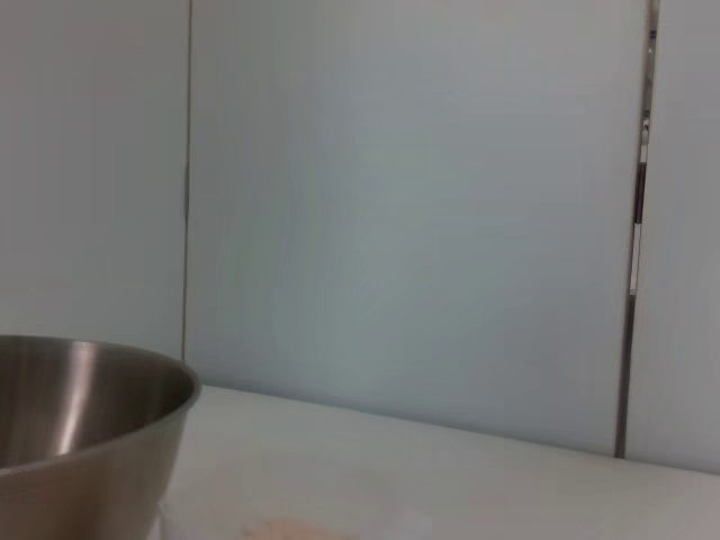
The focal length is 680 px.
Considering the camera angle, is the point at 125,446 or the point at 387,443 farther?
the point at 387,443

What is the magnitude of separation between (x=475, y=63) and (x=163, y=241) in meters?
0.356

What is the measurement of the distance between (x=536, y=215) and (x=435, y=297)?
0.356 ft

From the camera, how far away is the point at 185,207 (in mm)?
685

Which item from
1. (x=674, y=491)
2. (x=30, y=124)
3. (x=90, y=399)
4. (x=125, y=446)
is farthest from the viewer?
(x=30, y=124)

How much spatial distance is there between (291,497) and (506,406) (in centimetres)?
20.8

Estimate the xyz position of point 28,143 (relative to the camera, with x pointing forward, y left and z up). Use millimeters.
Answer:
(730, 360, 136)

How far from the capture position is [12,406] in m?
0.338

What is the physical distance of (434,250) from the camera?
1.900 ft

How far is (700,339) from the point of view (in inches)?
19.61

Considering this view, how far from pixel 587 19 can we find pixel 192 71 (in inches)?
14.49

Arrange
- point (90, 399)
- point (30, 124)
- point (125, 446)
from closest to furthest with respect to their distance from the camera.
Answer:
1. point (125, 446)
2. point (90, 399)
3. point (30, 124)

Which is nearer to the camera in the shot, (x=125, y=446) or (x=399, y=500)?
(x=125, y=446)

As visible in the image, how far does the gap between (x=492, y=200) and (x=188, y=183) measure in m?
0.307

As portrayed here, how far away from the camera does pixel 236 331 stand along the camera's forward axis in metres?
0.671

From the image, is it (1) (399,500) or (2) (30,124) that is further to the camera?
(2) (30,124)

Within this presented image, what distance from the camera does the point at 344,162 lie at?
0.607m

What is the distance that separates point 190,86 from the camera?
0.669 meters

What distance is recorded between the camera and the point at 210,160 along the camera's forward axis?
26.28 inches

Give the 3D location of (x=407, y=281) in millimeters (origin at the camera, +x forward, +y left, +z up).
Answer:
(591, -35, -9)

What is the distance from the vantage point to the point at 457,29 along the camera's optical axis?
556mm

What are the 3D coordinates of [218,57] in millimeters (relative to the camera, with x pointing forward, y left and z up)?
(654, 142, 204)

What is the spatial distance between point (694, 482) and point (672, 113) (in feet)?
0.873
